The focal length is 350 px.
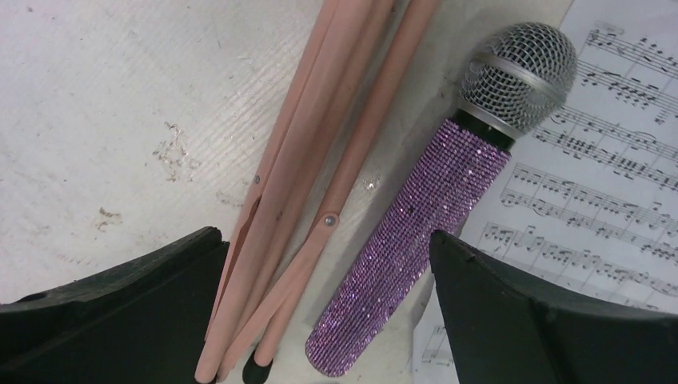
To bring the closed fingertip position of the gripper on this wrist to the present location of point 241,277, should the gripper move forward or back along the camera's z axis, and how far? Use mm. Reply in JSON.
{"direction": "forward", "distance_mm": 47}

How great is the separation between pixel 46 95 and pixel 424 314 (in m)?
0.281

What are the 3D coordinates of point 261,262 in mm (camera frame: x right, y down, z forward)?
(-43, 37, 195)

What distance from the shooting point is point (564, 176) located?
0.718 ft

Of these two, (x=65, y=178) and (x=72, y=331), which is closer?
(x=72, y=331)

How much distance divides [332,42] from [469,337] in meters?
0.124

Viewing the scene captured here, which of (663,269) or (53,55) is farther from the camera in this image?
(663,269)

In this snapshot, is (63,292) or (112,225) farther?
(112,225)

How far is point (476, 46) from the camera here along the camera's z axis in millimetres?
194

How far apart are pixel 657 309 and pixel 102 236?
401mm

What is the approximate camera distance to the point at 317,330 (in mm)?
237

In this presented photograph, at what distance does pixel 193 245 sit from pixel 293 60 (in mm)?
127

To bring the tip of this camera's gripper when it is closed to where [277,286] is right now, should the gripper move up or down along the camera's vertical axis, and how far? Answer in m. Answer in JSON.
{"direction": "down", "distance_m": 0.040}

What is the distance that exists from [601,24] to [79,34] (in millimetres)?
291

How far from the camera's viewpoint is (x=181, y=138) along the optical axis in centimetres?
21.4

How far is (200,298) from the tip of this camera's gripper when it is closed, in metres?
0.055

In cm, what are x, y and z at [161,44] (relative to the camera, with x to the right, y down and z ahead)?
(-10.0, -8.6, 19.5)

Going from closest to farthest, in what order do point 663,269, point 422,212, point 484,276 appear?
point 484,276
point 422,212
point 663,269

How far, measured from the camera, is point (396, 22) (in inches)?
7.32

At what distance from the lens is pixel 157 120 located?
0.211 metres

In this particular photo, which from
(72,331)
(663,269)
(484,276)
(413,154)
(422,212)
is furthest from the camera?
(663,269)

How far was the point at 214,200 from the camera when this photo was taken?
0.229 metres

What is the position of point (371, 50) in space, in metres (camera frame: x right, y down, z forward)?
(0.017, -0.071, 0.166)

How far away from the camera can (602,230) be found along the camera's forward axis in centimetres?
23.2

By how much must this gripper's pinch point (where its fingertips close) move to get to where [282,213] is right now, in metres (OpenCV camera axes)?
(-0.023, -0.008, 0.030)

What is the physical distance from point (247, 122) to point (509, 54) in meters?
0.145

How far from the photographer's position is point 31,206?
0.759 feet
